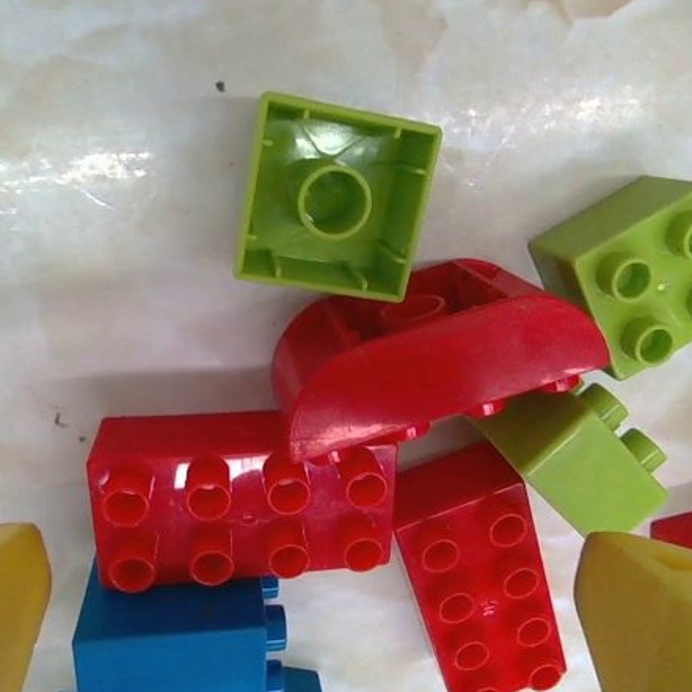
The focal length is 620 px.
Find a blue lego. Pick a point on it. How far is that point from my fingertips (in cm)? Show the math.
Where the fingertips would meet: pixel (313, 559), depth ≈ 9.4 cm
Blue lego: pixel (187, 644), depth ≈ 12.4 cm
Forward = object depth - fingertip depth = 12.4 - 9.4 = 3.0 cm
Right of the fingertips ≈ -2.5 cm
Down from the fingertips ≈ 2.8 cm
Total distance = √(forward² + right² + down²) = √(3.0² + (-2.5)² + 2.8²) = 4.8 cm
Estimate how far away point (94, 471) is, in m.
0.120
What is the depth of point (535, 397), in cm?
13.1
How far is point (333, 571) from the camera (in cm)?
16.1
